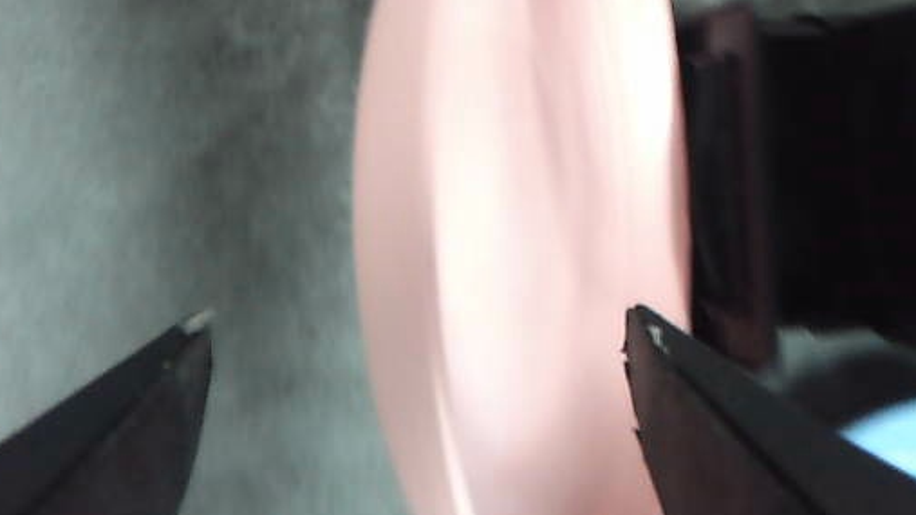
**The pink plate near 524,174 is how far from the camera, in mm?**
Approximately 246 mm

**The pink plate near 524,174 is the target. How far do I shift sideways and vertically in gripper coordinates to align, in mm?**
Right: 30 mm; down: 25 mm

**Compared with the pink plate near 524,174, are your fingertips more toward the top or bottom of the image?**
Bottom

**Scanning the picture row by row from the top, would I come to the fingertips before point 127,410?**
Yes

